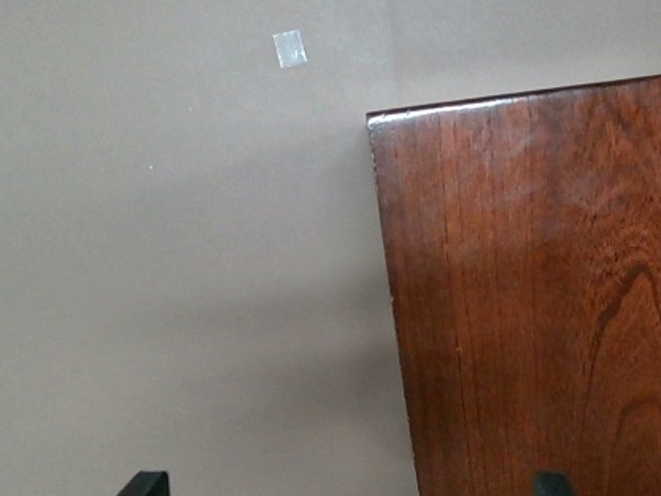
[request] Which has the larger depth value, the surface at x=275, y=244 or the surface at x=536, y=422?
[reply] surface at x=275, y=244
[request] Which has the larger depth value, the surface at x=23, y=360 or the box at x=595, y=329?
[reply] surface at x=23, y=360
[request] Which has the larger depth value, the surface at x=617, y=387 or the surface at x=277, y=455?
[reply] surface at x=277, y=455
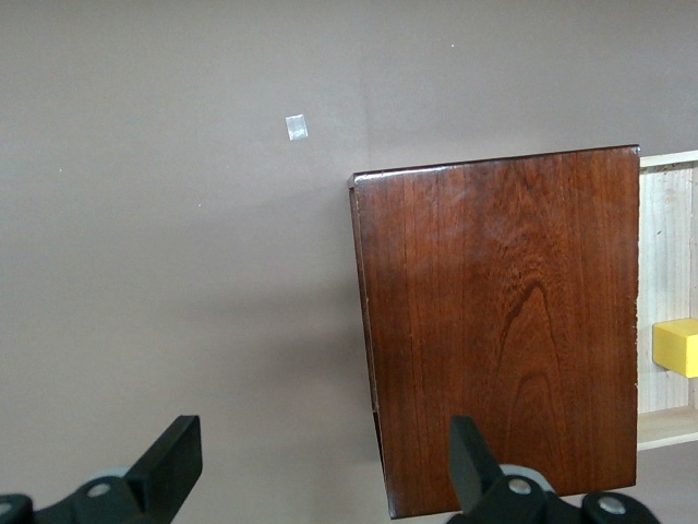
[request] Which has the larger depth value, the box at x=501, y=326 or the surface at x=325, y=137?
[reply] surface at x=325, y=137
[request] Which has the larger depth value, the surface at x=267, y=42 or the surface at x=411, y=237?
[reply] surface at x=267, y=42
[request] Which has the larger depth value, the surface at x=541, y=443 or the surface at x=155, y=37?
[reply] surface at x=155, y=37
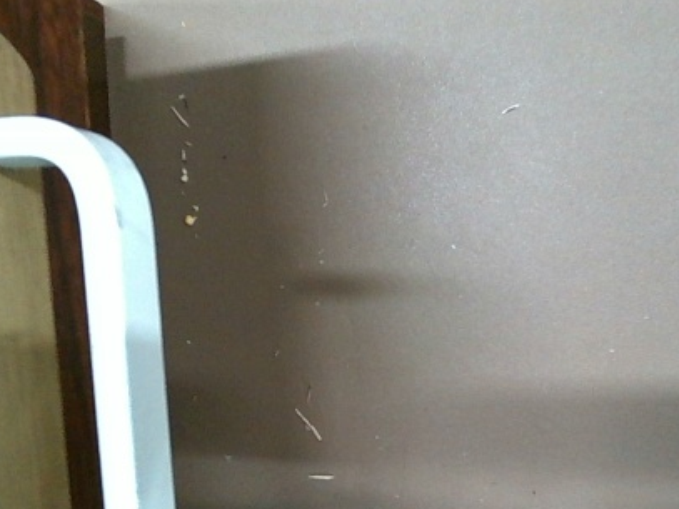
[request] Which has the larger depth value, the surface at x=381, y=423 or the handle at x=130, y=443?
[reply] surface at x=381, y=423
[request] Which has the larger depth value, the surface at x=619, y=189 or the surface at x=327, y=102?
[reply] surface at x=327, y=102
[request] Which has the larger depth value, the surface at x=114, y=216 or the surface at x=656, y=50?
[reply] surface at x=656, y=50
